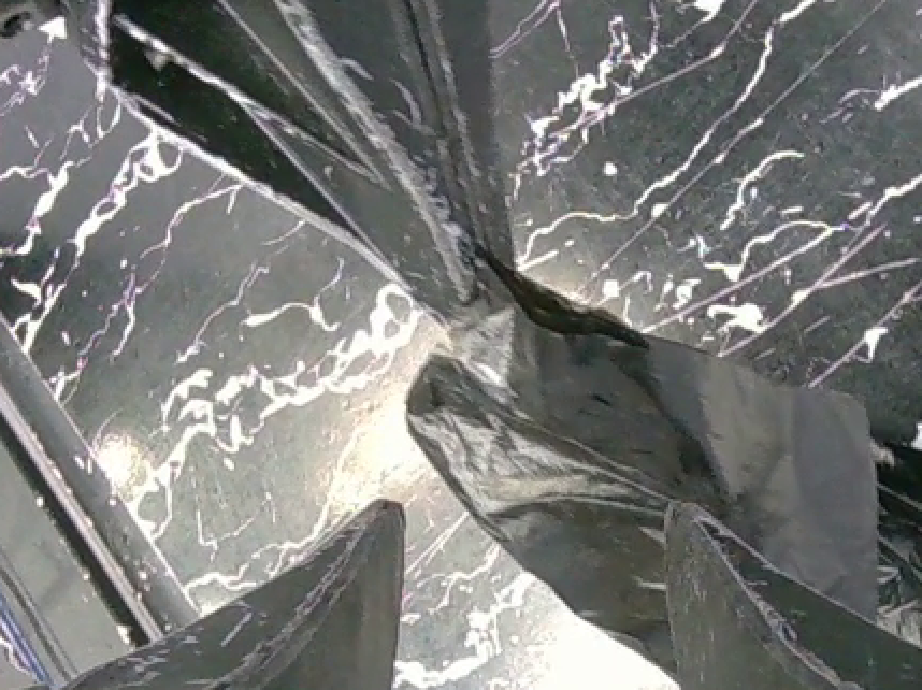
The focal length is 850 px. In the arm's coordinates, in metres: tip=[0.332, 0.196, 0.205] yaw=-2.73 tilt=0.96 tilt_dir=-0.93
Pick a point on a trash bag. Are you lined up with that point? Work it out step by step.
Trash bag: pixel (566, 424)
Spot straight below the gripper: (568, 520)
Error right in the picture: about 0.004 m
Error up in the picture: about 0.019 m
Picture right, in the arm's axes = (cos(yaw), sin(yaw)) = (cos(-2.73), sin(-2.73)) = (-0.916, -0.400)
Picture up, in the arm's axes = (-sin(yaw), cos(yaw)) = (0.400, -0.916)
Move = error right * picture right + error up * picture up = 0.004 * (-0.916, -0.400) + 0.019 * (0.400, -0.916) = (0.004, -0.019) m
Goal = tip + move = (0.332, 0.196) + (0.004, -0.019) = (0.336, 0.177) m
Length of the move = sqrt(0.004^2 + (-0.019)^2) = 0.019 m
Lined up (within 0.02 m)? 0.019 < 0.02, so yes
